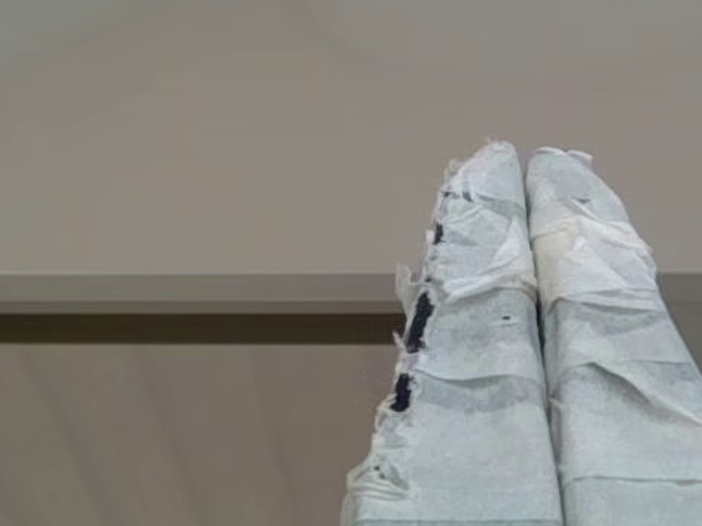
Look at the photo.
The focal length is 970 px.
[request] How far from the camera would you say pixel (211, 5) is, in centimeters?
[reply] 42.3 centimeters
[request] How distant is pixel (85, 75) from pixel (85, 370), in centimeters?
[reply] 12.4 centimeters
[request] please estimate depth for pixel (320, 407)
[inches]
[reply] 13.7 inches
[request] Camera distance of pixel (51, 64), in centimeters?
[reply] 40.4 centimeters
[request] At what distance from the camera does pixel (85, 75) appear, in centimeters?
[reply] 39.7 centimeters
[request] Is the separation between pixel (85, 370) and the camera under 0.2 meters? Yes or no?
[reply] no
